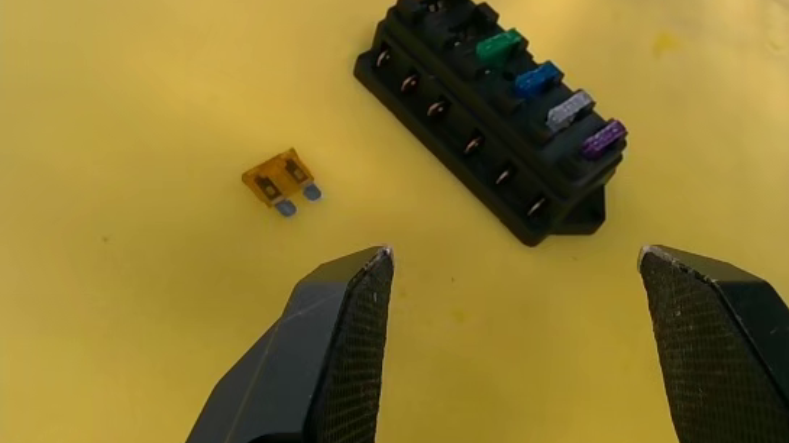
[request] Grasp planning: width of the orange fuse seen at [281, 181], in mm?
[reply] Approximately 19 millimetres.
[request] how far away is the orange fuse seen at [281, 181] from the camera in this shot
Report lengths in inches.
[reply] Approximately 7.1 inches.
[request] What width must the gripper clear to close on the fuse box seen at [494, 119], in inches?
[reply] Approximately 2.0 inches.
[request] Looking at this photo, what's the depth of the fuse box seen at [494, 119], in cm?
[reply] Approximately 19.1 centimetres.
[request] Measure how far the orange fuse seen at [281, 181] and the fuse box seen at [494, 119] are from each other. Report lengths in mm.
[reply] Approximately 72 millimetres.
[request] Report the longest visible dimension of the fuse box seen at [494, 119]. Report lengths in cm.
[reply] Approximately 10.8 centimetres.
